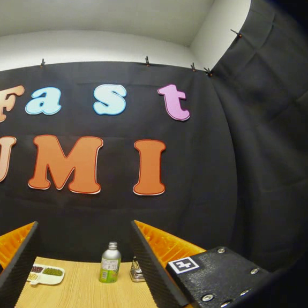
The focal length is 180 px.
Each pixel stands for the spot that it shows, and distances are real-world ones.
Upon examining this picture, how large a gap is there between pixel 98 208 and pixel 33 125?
25.91 inches

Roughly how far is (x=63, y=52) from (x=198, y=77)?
1.478 m

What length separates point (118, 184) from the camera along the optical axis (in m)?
0.820

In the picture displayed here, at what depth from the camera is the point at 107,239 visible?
28.33 inches

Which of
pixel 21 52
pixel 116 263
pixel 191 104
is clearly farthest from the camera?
pixel 21 52

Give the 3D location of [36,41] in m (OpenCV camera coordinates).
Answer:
(-1.297, -1.716, 1.422)

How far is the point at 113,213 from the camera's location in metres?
0.767

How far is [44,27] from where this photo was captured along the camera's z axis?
1.462 meters

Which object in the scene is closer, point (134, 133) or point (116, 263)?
point (116, 263)

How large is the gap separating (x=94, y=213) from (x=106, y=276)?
1.249 ft

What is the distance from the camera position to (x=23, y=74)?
940 millimetres

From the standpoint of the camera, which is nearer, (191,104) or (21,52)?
(191,104)

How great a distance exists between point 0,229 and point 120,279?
0.723 meters

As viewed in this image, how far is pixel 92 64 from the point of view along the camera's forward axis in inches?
42.89

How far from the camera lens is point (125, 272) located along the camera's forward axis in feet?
1.797

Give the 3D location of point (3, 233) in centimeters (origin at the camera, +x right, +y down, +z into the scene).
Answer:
(-74.9, 52.4, 59.3)

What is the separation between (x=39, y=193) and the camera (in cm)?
70.6
